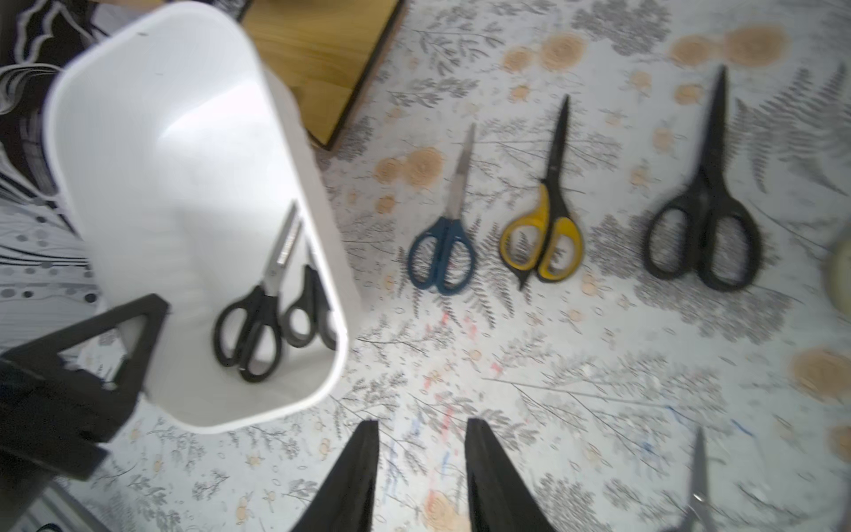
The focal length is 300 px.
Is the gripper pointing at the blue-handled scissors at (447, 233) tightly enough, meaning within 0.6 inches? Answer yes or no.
No.
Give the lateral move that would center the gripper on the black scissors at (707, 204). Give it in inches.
Something like 8.6 inches to the right.
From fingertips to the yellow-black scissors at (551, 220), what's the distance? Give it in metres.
Around 0.215 metres to the yellow-black scissors at (551, 220).
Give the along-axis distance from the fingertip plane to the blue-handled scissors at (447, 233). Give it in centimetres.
21.1 centimetres along the approach axis.
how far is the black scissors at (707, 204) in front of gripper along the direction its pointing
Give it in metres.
The black scissors at (707, 204): 0.163 metres.
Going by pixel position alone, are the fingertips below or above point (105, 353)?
The fingertips appear below point (105, 353) in the photo.
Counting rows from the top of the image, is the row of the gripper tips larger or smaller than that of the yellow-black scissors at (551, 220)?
The row number is larger for the gripper tips.
